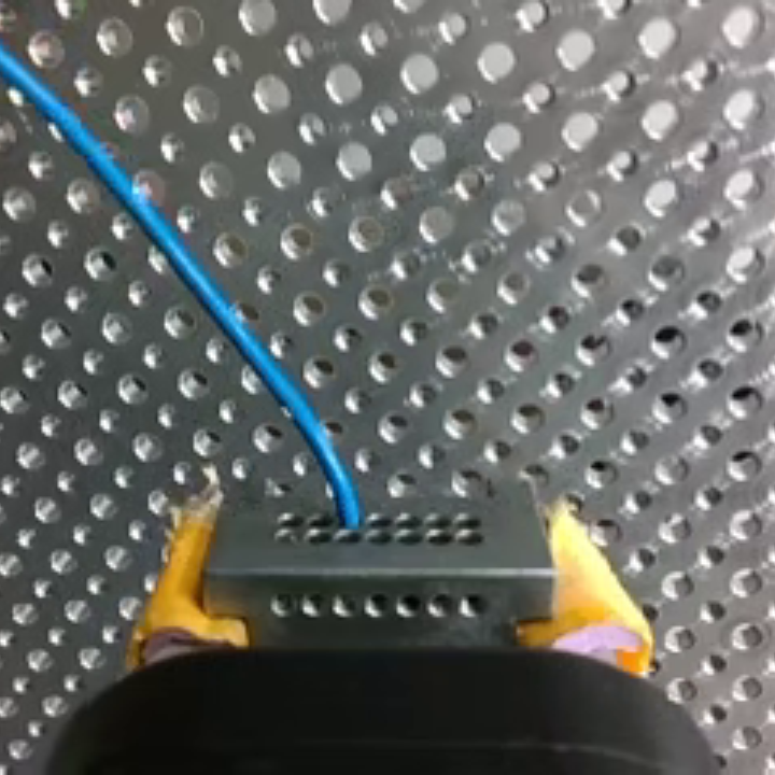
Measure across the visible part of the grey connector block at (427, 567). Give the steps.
True size ≈ 4.3 cm
Endpoints: (207, 571), (550, 565)
Apparent size = √((550 - 207)² + (571 - 565)²) = 343 px
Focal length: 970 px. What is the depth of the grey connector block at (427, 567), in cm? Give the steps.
Distance = focal length × true size / apparent size = 970 × 4.3 / 343 = 12.2 cm
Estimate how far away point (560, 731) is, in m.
0.081
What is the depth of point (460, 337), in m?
0.281
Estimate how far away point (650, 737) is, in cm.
8.3
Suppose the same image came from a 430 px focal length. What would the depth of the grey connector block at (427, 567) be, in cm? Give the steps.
Distance = focal length × true size / apparent size = 430 × 4.3 / 343 = 5.4 cm
